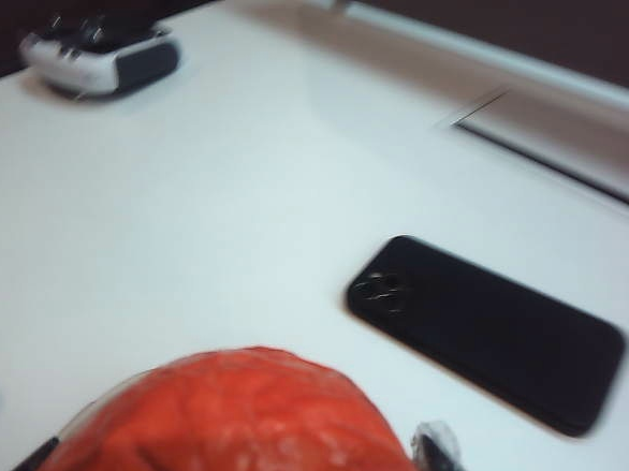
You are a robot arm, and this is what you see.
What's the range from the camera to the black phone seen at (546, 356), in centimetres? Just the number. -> 29.1
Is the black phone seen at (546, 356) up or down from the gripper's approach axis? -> down
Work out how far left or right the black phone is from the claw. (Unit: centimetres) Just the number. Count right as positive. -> +15.7
